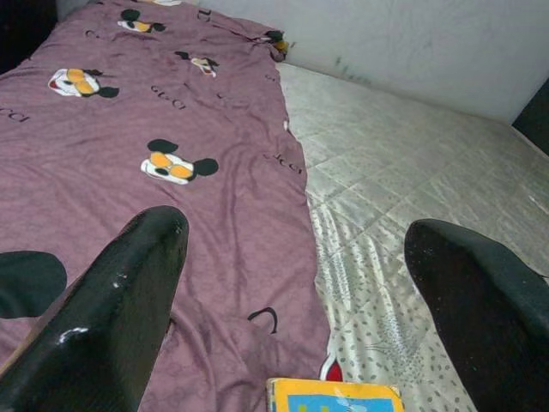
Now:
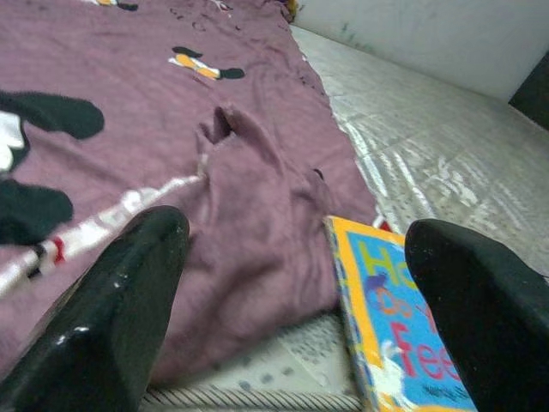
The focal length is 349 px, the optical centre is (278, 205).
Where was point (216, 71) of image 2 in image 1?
[190, 166]
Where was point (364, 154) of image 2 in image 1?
[335, 250]
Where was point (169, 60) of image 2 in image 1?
[142, 164]
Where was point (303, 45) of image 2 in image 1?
[291, 93]
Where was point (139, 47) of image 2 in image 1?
[114, 153]
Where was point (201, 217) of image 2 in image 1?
out of view
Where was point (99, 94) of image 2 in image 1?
[66, 240]
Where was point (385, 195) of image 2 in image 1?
[348, 308]
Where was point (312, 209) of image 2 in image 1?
[250, 390]
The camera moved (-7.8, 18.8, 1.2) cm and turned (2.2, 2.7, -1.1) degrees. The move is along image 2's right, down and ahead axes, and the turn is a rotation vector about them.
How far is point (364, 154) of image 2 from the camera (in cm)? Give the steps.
Match in image 1: (335, 250)
Lens distortion: small
Corrected for the turn = (335, 250) rotated by (-2.2, -2.7, 1.1) degrees = (318, 264)
Disparity in y = 264 - 154 = 110 px
Pixels from centre = 264 - 205 = 59 px
Depth = (focal length * move down - pixels from centre * move ahead) / disparity = (349 * 18.8 - 59 * 1.2) / 110 = (6561.2 - 70.8) / 110 = 6490.4 / 110 = 59.0 cm
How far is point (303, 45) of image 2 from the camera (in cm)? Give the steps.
Match in image 1: (291, 93)
Lens distortion: small
Corrected for the turn = (291, 93) rotated by (-2.2, -2.7, 1.1) degrees = (276, 108)
Disparity in y = 108 - 45 = 63 px
Pixels from centre = 108 - 205 = -97 px
Depth = (focal length * move down - pixels from centre * move ahead) / disparity = (349 * 18.8 - (-97) * 1.2) / 63 = (6561.2 - (-116.4)) / 63 = 6677.6 / 63 = 106.0 cm
